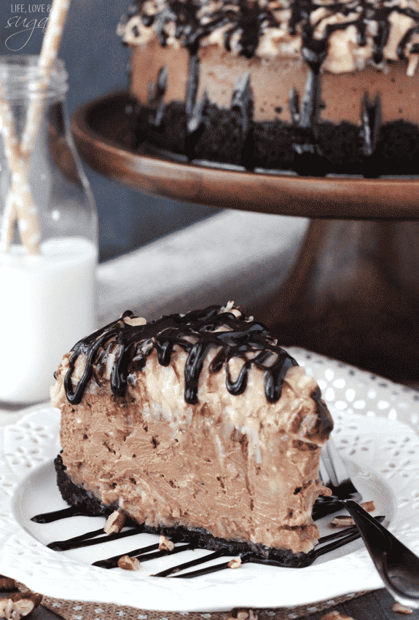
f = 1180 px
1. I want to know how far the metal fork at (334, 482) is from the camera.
Around 46.6cm.
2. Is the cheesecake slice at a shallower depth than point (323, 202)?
Yes
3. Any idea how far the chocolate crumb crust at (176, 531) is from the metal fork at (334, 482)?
Best guess: 6.6cm.
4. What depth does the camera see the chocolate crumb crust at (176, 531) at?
I'd estimate 45.1cm.
